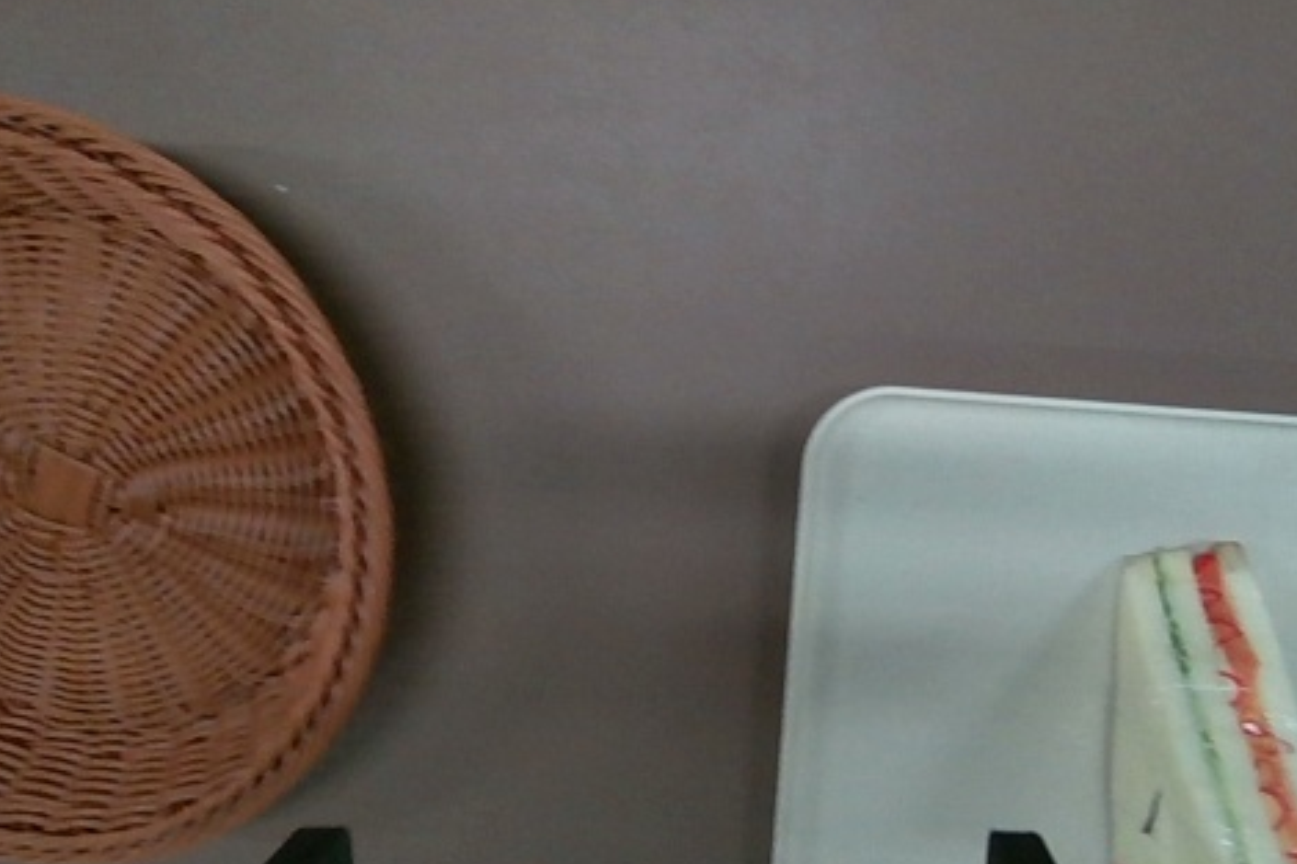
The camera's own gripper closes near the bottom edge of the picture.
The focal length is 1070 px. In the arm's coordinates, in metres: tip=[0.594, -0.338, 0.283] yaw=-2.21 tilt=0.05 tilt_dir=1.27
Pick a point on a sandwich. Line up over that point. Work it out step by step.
Sandwich: at (1221, 741)
Going straight down, the gripper lands at: (755, 503)
Offset right in the image ≈ 0.171 m
Offset up in the image ≈ -0.078 m
Image right, in the arm's axes = (cos(yaw), sin(yaw)) = (cos(-2.21), sin(-2.21)) = (-0.597, -0.803)
Image up, in the arm's axes = (-sin(yaw), cos(yaw)) = (0.803, -0.597)
Move = offset right × image right + offset up × image up = 0.171 × (-0.597, -0.803) + (-0.078) × (0.803, -0.597) = (-0.165, -0.091) m
New position = tip + move = (0.594, -0.338) + (-0.165, -0.091) = (0.429, -0.429) m
Length of the move = √((-0.165)² + (-0.091)²) = 0.188 m
Lined up already (within 0.02 m)? 0.188 ≥ 0.02, so no
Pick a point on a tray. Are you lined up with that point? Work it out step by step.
Tray: at (972, 650)
Going straight down, the gripper lands at: (755, 503)
Offset right in the image ≈ 0.090 m
Offset up in the image ≈ -0.064 m
Image right, in the arm's axes = (cos(yaw), sin(yaw)) = (cos(-2.21), sin(-2.21)) = (-0.597, -0.803)
Image up, in the arm's axes = (-sin(yaw), cos(yaw)) = (0.803, -0.597)
Move = offset right × image right + offset up × image up = 0.090 × (-0.597, -0.803) + (-0.064) × (0.803, -0.597) = (-0.105, -0.034) m
New position = tip + move = (0.594, -0.338) + (-0.105, -0.034) = (0.489, -0.372) m
Length of the move = √((-0.105)² + (-0.034)²) = 0.110 m
Lined up (within 0.02 m)? 0.110 ≥ 0.02, so no
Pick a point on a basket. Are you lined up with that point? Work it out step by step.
Basket: at (100, 473)
Going straight down, the gripper lands at: (755, 503)
Offset right in the image ≈ -0.263 m
Offset up in the image ≈ 0.017 m
Image right, in the arm's axes = (cos(yaw), sin(yaw)) = (cos(-2.21), sin(-2.21)) = (-0.597, -0.803)
Image up, in the arm's axes = (-sin(yaw), cos(yaw)) = (0.803, -0.597)
Move = offset right × image right + offset up × image up = -0.263 × (-0.597, -0.803) + 0.017 × (0.803, -0.597) = (0.171, 0.201) m
New position = tip + move = (0.594, -0.338) + (0.171, 0.201) = (0.765, -0.137) m
Length of the move = √(0.171² + 0.201²) = 0.264 m
Lined up (within 0.02 m)? 0.264 ≥ 0.02, so no
